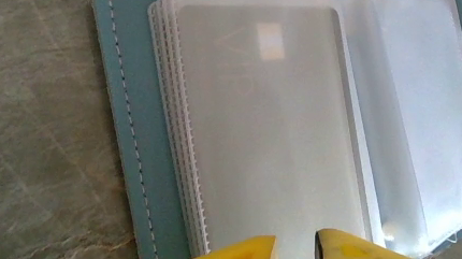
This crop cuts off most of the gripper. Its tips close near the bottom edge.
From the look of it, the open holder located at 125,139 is 0.103 m from the camera.
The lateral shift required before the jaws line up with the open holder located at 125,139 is 0.042 m to the left.
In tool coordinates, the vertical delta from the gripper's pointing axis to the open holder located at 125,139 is 0.018 m up.
